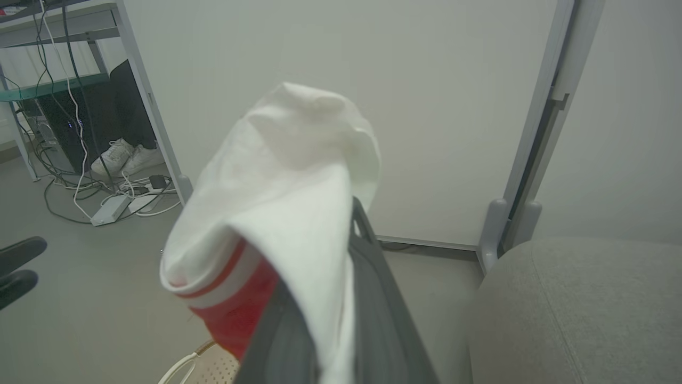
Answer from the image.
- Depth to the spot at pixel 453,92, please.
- roughly 22.0 inches
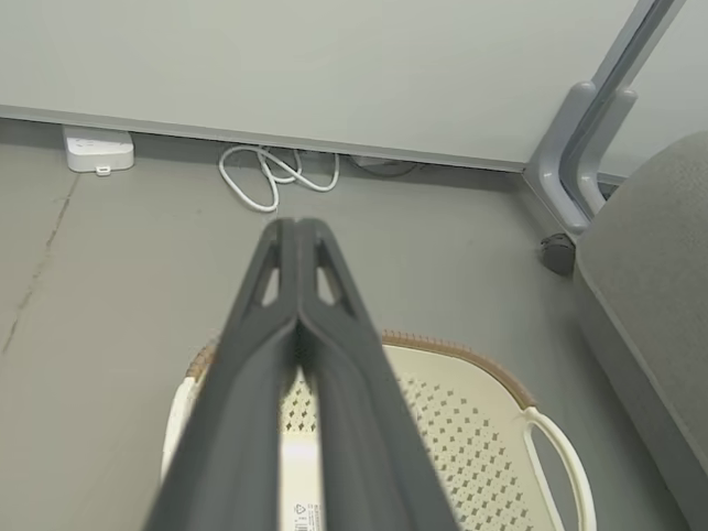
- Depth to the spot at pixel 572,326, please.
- roughly 31.4 inches
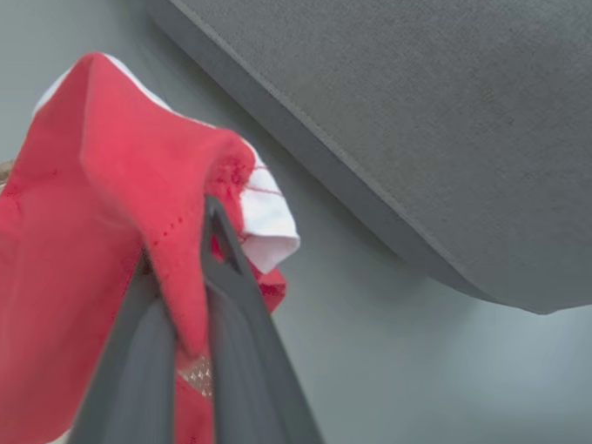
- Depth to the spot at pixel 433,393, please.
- roughly 19.2 inches
